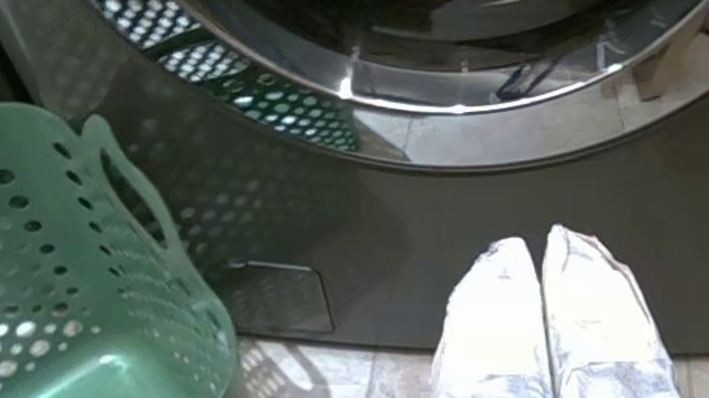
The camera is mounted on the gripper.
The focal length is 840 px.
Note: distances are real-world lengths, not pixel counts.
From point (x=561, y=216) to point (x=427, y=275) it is 145 mm.
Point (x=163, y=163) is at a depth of 739 mm.
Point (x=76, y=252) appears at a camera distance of 837 mm.
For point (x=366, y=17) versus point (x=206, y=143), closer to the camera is point (x=366, y=17).
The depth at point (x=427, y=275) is 775 mm.
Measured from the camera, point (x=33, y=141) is 751 mm away.
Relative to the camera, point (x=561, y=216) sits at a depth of 690 mm.
